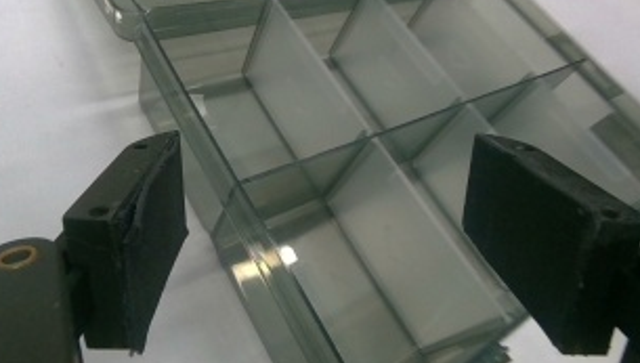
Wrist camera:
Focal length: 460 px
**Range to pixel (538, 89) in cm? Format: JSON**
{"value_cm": 20}

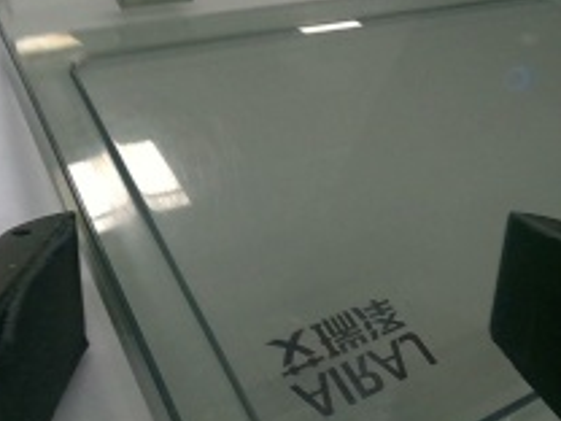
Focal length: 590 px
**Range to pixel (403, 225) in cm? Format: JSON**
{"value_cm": 14}

